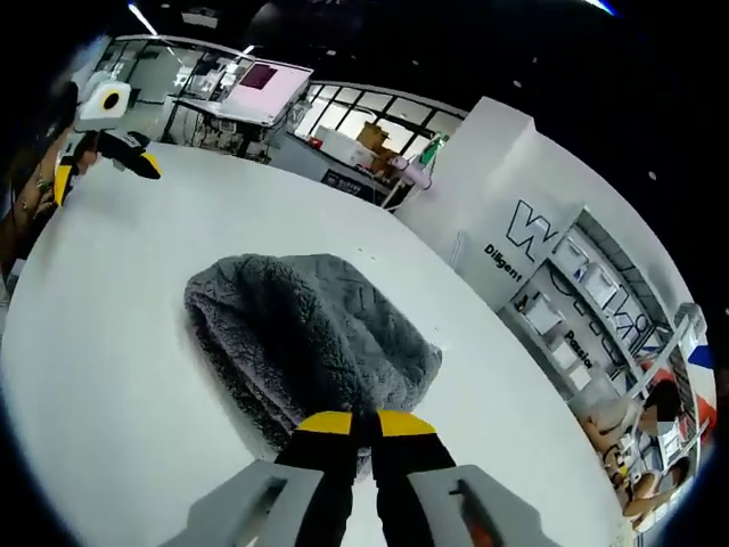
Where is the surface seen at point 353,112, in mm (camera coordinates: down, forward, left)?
(-3987, 4234, 245)

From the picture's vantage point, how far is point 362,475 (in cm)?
15.1

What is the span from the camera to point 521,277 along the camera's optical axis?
2154mm

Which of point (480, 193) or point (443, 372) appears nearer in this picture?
point (443, 372)

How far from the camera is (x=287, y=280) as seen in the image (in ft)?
0.44

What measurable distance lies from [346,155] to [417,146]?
1.94 m

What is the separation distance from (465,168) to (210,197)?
271.0cm

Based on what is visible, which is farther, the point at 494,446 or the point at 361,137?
the point at 361,137

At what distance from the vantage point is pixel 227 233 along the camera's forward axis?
0.956 feet

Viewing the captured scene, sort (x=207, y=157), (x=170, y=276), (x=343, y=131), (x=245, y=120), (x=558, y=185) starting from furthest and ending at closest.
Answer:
1. (x=343, y=131)
2. (x=558, y=185)
3. (x=245, y=120)
4. (x=207, y=157)
5. (x=170, y=276)

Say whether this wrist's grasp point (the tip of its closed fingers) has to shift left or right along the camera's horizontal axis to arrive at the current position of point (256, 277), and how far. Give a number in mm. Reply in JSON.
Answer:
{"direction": "left", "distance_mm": 79}

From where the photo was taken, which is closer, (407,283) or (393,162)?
(407,283)

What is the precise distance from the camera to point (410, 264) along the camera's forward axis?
25.82 inches

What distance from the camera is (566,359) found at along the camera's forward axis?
57.10 inches

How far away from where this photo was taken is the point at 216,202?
1.093 feet

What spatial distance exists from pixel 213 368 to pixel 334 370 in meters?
0.11

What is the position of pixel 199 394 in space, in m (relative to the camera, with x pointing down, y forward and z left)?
(0.073, 0.131, 0.117)

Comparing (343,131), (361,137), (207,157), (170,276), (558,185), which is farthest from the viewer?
(343,131)

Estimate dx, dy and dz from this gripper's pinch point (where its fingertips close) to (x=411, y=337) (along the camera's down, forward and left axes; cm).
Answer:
(-1.4, 8.8, -3.2)

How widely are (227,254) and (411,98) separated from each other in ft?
15.16

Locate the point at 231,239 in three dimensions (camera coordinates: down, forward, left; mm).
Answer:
(-72, 287, 181)

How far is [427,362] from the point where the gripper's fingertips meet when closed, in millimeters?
93

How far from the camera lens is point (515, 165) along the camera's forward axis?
2027mm

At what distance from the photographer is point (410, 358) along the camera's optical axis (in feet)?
0.68

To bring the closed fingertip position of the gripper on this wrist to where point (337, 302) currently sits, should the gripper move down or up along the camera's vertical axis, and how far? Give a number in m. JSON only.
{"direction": "up", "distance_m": 0.047}

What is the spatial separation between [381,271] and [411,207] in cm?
246.3

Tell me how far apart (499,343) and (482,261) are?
2.08 metres
